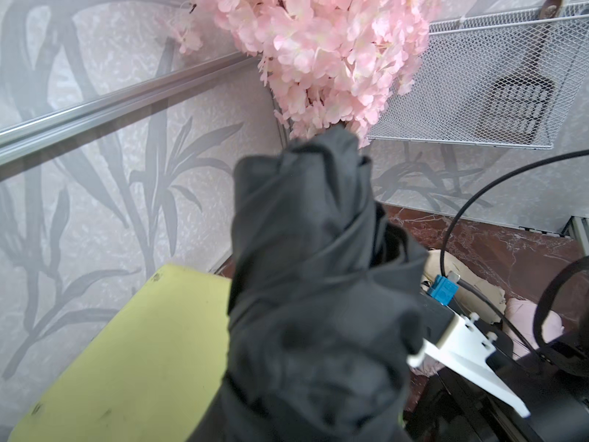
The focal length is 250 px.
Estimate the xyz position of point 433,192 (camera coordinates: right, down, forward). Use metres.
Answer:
(0.388, -0.074, 0.681)

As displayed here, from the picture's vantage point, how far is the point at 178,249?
0.574m

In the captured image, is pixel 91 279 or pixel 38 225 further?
pixel 91 279

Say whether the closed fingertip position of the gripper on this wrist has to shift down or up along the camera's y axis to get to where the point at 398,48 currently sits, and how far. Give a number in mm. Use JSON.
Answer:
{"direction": "up", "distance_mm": 231}

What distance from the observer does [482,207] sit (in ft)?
2.082

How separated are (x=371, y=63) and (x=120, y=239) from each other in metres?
0.494

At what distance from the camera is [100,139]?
412mm

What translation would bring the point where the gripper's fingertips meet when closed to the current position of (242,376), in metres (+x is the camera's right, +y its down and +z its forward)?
(-0.015, -0.013, -0.032)

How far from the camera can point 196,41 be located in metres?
0.437

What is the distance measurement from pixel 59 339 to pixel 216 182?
0.396 m

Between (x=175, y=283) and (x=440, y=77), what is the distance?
568 millimetres

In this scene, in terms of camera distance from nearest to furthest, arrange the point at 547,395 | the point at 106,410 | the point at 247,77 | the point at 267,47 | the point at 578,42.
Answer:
the point at 547,395
the point at 106,410
the point at 267,47
the point at 578,42
the point at 247,77

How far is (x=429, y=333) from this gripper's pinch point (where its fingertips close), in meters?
0.119

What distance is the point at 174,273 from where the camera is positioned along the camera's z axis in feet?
1.022

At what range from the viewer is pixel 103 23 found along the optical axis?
1.272ft

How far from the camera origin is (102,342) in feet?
0.825

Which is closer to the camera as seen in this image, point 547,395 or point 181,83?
point 547,395

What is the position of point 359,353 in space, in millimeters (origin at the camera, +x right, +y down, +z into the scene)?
(17, 32, 64)

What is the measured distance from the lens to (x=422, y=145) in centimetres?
63.1

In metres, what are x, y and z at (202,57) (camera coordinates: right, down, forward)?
(-0.193, -0.322, 0.521)

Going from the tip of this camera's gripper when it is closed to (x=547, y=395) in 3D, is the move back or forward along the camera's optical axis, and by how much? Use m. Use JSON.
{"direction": "forward", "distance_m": 0.062}

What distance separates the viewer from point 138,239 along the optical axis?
0.494 m

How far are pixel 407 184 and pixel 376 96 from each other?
1.249ft

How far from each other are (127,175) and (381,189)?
65.0cm

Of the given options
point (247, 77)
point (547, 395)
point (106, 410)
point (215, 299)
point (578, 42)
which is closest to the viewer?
point (547, 395)

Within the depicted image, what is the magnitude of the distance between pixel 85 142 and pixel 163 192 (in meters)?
0.149

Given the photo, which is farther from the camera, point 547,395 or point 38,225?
point 38,225
